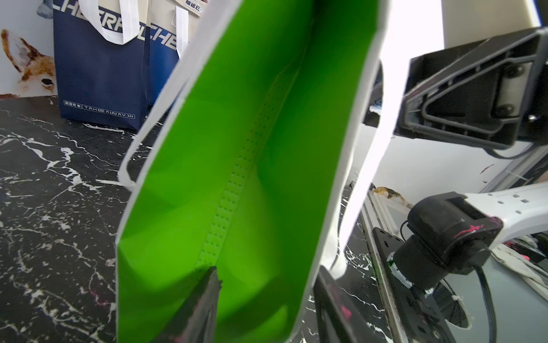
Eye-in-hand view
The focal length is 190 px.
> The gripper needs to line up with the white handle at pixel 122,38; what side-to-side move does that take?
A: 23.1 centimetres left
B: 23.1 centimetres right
A
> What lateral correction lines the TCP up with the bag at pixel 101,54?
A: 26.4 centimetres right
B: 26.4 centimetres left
B
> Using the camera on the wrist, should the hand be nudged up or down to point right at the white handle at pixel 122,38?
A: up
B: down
A
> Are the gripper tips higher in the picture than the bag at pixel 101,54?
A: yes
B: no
B
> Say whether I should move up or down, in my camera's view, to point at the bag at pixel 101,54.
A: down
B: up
B
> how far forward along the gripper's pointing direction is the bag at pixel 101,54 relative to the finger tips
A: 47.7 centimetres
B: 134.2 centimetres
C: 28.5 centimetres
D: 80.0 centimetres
C
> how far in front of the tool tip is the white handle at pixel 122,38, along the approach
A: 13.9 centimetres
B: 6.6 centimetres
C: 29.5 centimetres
C
